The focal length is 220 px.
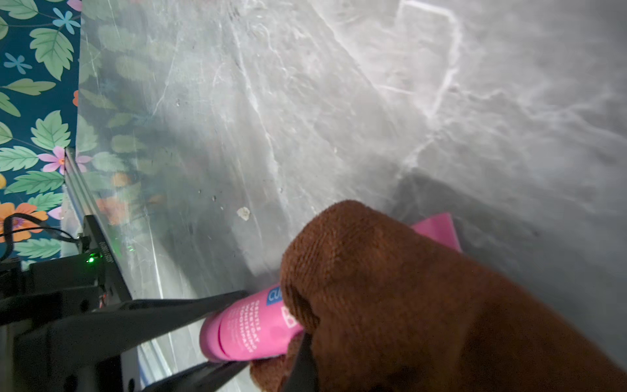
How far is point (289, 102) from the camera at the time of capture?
4.73 inches

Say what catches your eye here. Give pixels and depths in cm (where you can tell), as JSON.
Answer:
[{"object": "cloth", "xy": [390, 288]}, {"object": "tube", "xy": [250, 329], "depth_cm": 10.9}]

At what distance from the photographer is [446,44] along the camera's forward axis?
78 millimetres

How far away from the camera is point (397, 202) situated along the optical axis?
0.091 metres

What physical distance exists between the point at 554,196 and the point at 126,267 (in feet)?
1.320

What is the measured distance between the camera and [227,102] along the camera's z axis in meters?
0.151

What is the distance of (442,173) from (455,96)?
2.6 cm

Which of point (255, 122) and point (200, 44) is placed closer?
point (255, 122)

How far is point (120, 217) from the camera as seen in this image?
0.960 ft

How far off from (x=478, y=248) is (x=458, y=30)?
71mm

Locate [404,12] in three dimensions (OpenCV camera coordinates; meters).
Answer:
(0.032, -0.065, 0.086)

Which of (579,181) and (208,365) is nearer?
(579,181)

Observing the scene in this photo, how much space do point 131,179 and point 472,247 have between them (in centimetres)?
33.8

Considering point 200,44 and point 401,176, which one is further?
point 200,44

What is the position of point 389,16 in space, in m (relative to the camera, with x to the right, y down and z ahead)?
(0.028, -0.066, 0.089)

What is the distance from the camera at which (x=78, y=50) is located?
1.406 feet

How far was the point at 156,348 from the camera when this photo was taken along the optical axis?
9.47 inches

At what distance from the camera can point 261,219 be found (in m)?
0.137
